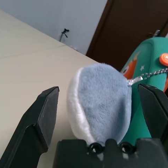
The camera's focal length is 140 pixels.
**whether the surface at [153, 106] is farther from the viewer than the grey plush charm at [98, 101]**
no

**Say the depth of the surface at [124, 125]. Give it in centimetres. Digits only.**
13.1

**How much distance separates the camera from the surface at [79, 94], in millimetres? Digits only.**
124

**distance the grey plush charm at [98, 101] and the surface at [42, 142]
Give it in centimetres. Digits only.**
6.2

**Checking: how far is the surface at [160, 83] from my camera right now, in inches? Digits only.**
5.8

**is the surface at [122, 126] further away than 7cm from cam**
yes

